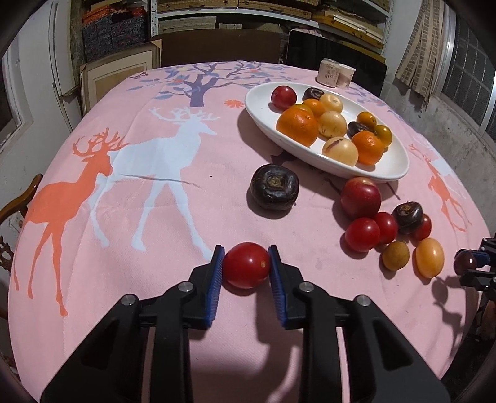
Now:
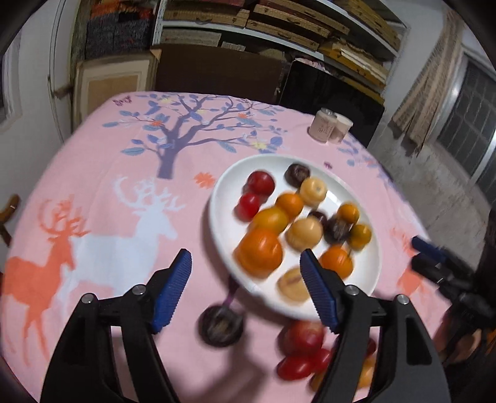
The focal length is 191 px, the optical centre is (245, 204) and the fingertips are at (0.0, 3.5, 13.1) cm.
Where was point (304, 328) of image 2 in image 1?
[360, 181]
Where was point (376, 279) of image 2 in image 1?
[407, 169]
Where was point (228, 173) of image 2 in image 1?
[254, 89]
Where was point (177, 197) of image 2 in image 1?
[212, 113]
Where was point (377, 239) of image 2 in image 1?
[398, 140]
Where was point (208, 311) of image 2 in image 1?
[259, 170]
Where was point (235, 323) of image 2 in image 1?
[289, 177]
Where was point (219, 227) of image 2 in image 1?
[257, 115]
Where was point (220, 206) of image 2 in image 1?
[253, 107]
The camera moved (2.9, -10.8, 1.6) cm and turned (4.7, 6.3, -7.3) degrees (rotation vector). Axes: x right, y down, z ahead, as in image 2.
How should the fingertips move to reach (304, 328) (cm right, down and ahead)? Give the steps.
Same point in image 1: (360, 181)
Lens distortion: too large to triangulate
Depth by eye ≈ 13.8 cm
Right of the camera ≈ 5.3 cm
Down from the camera ≈ 11.1 cm
Offset = (right, down, depth) - fingertips = (5.3, 11.1, 13.8) - (0.0, 3.5, 13.1) = (5.3, 7.6, 0.7) cm
Between the fingers? no
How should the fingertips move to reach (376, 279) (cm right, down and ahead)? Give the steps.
Same point in image 1: (407, 169)
Lens distortion: too large to triangulate
Depth by eye ≈ 19.1 cm
Right of the camera ≈ 17.1 cm
Down from the camera ≈ 9.8 cm
Offset = (right, down, depth) - fingertips = (17.1, 9.8, 19.1) - (0.0, 3.5, 13.1) = (17.1, 6.3, 6.0) cm
Between the fingers? no
